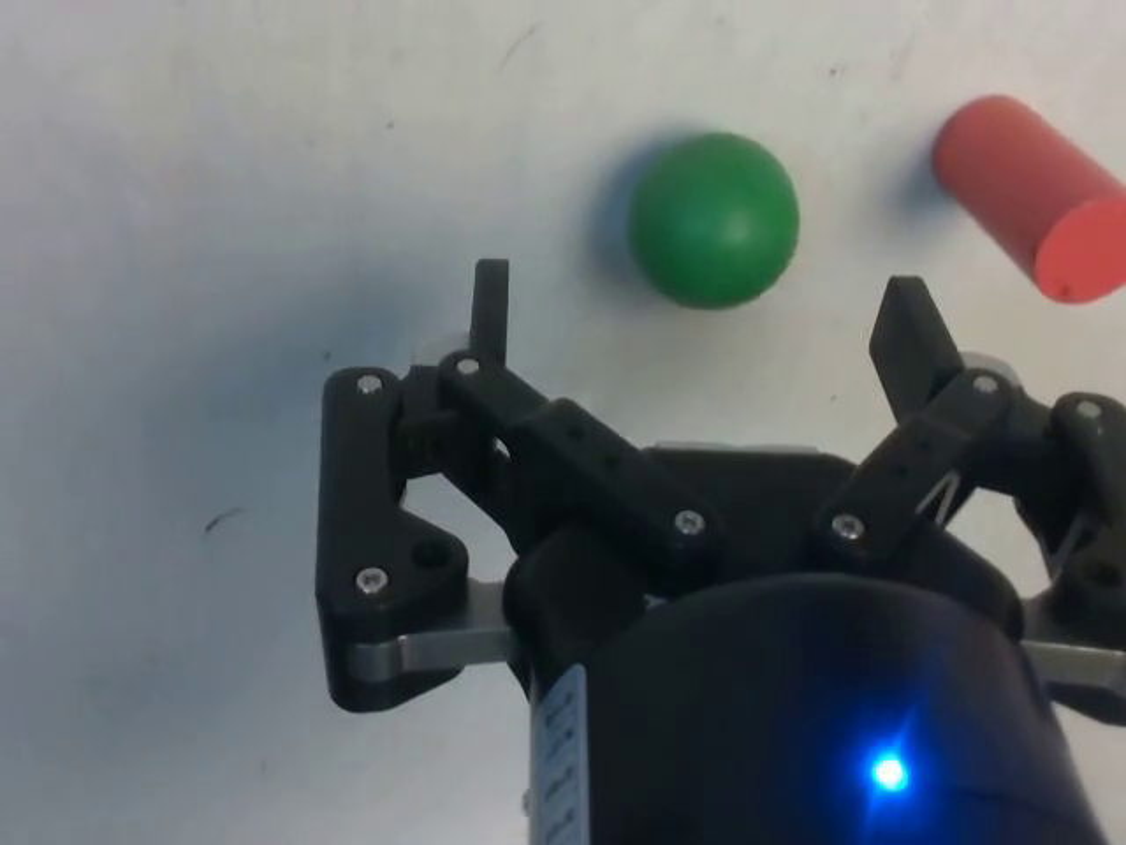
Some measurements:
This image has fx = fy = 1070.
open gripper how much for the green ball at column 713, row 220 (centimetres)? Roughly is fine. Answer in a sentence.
The physical width of the green ball at column 713, row 220 comes out to 4 centimeters.
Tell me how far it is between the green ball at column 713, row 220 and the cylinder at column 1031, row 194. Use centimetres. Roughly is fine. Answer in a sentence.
The distance separating the green ball at column 713, row 220 and the cylinder at column 1031, row 194 is roughly 7 centimeters.
